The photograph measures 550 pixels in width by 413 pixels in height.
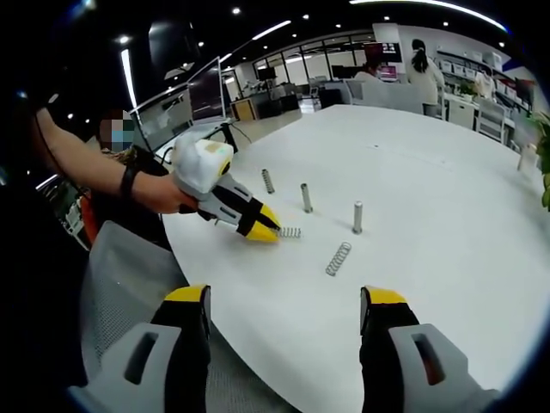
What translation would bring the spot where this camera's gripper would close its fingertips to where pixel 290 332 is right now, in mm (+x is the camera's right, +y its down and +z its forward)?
(5, 88, 61)

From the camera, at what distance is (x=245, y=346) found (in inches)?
7.11

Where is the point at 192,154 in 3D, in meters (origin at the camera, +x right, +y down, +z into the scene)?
(-0.104, -0.064, 0.185)

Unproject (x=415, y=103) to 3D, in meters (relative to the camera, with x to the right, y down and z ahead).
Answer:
(0.924, -0.740, 0.845)

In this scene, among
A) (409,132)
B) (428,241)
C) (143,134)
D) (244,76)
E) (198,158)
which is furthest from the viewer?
(244,76)

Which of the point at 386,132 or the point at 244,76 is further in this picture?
the point at 244,76

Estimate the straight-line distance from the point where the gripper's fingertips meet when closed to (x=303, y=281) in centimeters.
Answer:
12.0

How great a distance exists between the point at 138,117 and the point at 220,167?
21.030 ft

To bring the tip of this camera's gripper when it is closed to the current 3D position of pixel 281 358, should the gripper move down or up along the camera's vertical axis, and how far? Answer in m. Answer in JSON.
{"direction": "down", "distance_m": 0.112}

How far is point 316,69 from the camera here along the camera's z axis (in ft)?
14.413

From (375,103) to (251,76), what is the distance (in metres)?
5.547

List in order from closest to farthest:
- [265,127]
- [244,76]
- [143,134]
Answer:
1. [265,127]
2. [143,134]
3. [244,76]

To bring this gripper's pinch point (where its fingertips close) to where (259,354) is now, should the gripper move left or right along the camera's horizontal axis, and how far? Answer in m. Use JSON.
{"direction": "left", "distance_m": 0.031}

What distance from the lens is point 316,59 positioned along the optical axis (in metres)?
4.193

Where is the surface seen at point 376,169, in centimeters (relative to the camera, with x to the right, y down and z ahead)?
(22.8, -9.9, 39.0)

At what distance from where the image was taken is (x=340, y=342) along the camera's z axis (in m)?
0.162

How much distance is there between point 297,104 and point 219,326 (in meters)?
5.478

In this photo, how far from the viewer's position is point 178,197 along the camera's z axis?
0.233m

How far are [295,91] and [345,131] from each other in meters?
5.197

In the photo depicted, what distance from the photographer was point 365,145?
496 mm

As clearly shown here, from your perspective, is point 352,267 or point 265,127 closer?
point 352,267

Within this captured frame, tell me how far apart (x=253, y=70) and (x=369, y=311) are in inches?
263.40

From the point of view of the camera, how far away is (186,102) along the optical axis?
14.919 ft

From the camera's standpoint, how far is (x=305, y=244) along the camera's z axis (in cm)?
28.5

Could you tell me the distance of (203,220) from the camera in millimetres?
405

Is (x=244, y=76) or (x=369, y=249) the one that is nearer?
(x=369, y=249)

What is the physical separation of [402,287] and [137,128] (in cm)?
657.7
